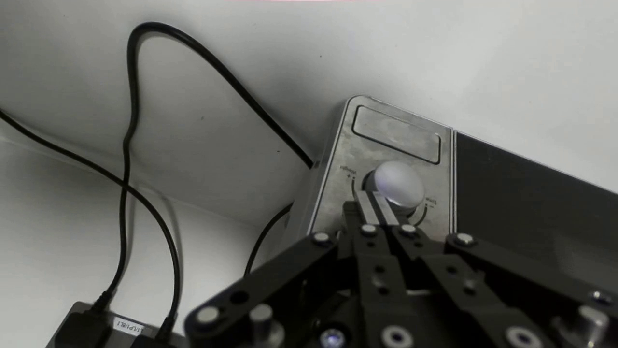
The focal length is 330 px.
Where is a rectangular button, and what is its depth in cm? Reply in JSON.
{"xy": [398, 132], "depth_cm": 21.7}
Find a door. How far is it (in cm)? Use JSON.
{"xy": [526, 193], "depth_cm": 21.8}
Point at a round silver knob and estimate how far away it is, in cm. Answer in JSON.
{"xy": [399, 184], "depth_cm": 17.9}
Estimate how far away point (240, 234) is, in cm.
47.4
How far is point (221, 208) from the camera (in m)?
0.460
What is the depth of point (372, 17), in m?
0.202
